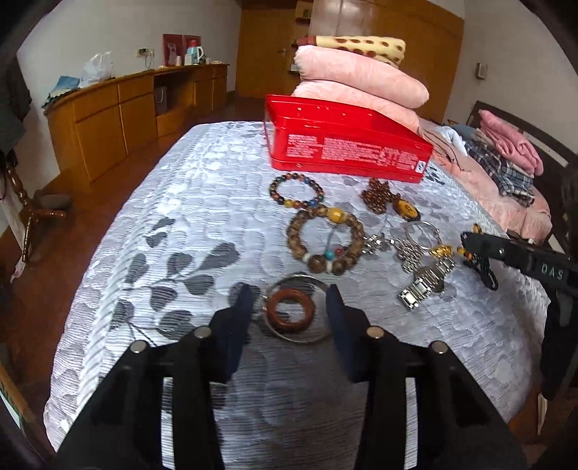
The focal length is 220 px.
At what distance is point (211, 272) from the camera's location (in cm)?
14.9

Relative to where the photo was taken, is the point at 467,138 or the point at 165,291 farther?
the point at 467,138

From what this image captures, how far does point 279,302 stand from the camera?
0.139 metres

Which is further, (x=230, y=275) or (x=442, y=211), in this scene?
(x=442, y=211)

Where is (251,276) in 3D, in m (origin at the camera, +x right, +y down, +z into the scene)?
(-0.027, 0.027, 0.151)

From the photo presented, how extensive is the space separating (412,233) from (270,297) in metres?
0.168

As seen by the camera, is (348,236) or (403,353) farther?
(348,236)

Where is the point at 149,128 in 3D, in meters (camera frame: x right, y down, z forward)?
(-1.128, -0.870, 1.347)

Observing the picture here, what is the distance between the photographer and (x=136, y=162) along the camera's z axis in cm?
120.2

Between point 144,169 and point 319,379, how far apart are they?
1502 millimetres

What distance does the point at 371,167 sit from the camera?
0.935ft

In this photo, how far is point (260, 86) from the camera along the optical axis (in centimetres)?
330.6

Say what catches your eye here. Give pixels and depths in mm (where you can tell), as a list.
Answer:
- multicoloured bead bracelet (296, 190)
- yellow pendant (405, 210): 235 mm
- open red tin box (347, 148): 261 mm
- thin silver bangle (318, 338)
- steel watch (426, 286): 153 mm
- reddish-brown ring (291, 313)

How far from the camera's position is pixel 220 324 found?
80 mm

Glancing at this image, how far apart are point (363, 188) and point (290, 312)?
196 mm

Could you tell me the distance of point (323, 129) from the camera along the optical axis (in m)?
0.239

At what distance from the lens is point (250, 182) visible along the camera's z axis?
24.5 cm

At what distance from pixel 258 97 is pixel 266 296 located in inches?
166.23
